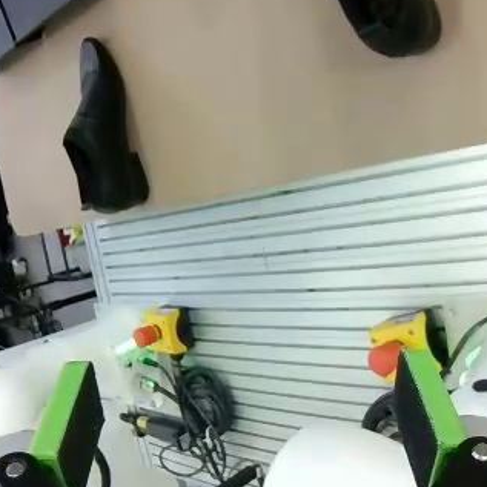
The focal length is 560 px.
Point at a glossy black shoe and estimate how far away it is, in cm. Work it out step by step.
Pixel: (112, 183)
Edges: (66, 134), (124, 119)
Size in the image = √((124 - 66)² + (134 - 119)²) = 60 px
Real size ≈ 8.9 cm
Depth = focal length × real size / size in the image = 560 × 8.9 / 60 = 83.1 cm
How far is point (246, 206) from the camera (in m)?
0.88
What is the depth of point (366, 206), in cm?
73.3
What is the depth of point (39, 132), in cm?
101.9
